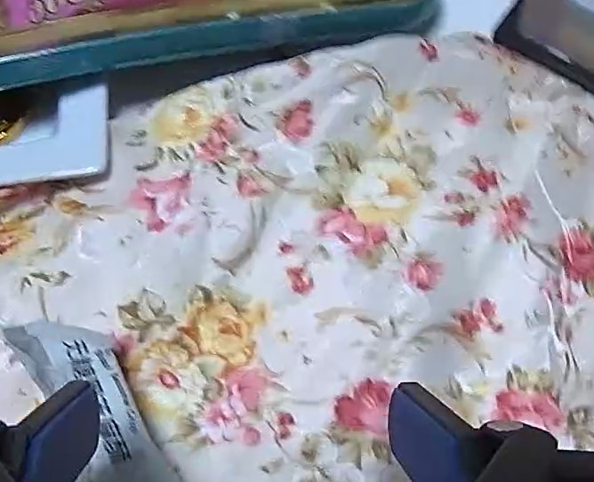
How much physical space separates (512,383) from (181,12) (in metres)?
0.188

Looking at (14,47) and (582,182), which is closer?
(14,47)

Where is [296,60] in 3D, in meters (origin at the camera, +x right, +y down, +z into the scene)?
(0.000, -0.074, 0.266)

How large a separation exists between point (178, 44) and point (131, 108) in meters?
0.034

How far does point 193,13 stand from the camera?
253 mm

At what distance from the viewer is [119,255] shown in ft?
0.804

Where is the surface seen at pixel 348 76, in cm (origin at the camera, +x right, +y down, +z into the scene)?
(2.1, -6.7, 26.6)

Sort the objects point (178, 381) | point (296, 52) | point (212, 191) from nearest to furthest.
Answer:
point (178, 381)
point (212, 191)
point (296, 52)

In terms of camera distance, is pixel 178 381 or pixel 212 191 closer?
pixel 178 381

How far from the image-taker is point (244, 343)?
0.760ft

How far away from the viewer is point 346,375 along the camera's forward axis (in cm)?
22.1

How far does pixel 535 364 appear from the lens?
22.4 cm

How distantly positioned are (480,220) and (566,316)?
0.050 meters

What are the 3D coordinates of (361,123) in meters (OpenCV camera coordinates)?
(0.026, -0.048, 0.267)

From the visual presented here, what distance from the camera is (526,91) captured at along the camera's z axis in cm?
28.2

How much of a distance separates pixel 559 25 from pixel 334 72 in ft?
0.376

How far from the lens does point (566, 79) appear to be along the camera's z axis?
0.958ft

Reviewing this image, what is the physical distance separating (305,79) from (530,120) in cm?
9.9

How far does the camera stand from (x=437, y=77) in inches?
10.77

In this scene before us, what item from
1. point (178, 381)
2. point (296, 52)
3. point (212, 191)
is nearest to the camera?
point (178, 381)

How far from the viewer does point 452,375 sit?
8.91 inches

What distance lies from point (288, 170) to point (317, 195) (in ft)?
0.049
